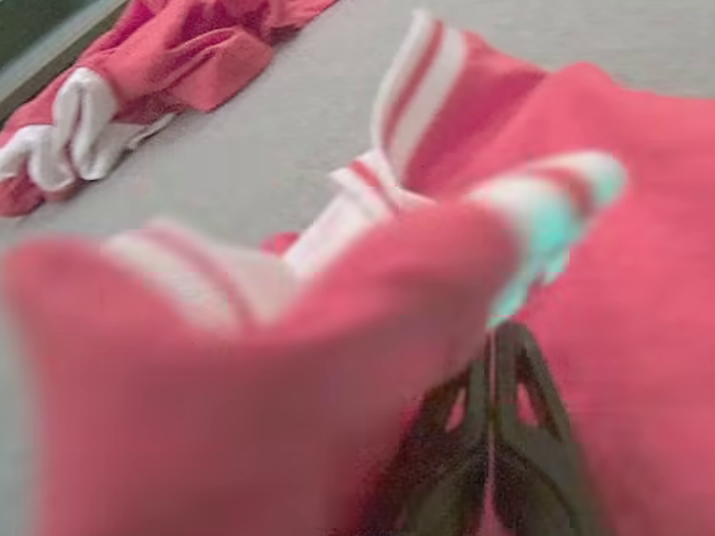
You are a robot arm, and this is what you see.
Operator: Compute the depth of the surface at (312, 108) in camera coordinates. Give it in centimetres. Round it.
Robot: That's 30 cm.
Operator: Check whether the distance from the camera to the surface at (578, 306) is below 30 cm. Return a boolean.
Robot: true
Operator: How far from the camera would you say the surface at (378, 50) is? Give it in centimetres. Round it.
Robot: The camera is 31 cm from the surface at (378, 50).
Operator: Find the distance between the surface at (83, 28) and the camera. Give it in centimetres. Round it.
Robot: The surface at (83, 28) sits about 203 cm away.
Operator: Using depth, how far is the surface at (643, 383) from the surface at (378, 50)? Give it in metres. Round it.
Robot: 0.25 m or so.
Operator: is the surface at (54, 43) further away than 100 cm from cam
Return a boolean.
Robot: true
